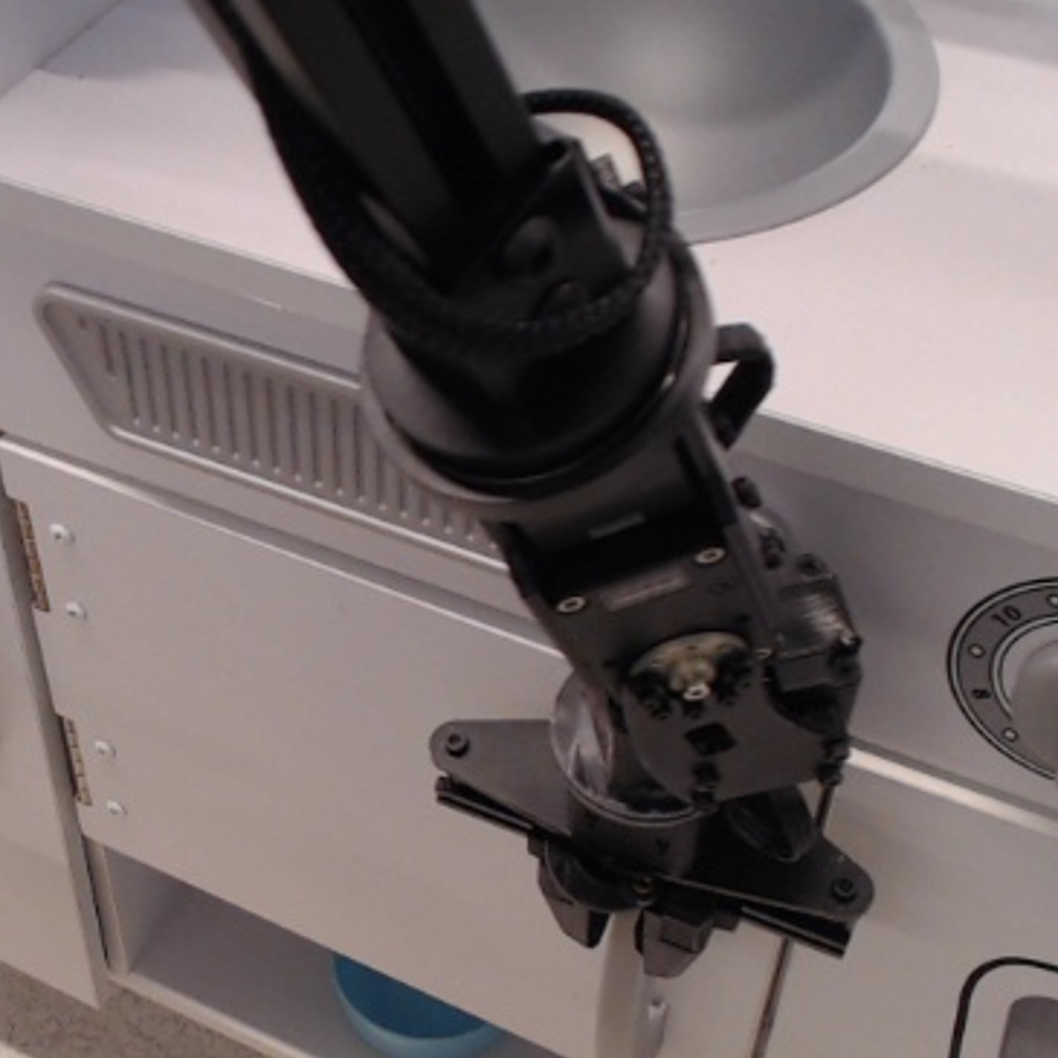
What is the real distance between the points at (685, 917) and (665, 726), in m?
0.108
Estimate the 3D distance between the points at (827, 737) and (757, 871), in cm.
7.4
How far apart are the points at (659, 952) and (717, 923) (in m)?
0.030
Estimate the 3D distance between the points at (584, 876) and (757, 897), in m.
0.042
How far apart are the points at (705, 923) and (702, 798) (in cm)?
7.2
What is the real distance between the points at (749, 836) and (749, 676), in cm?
10.6
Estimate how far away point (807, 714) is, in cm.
32.5
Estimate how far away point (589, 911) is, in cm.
42.8
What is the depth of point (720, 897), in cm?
39.9
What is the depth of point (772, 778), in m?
0.332
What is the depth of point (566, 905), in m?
0.427
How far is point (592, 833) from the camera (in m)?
0.388
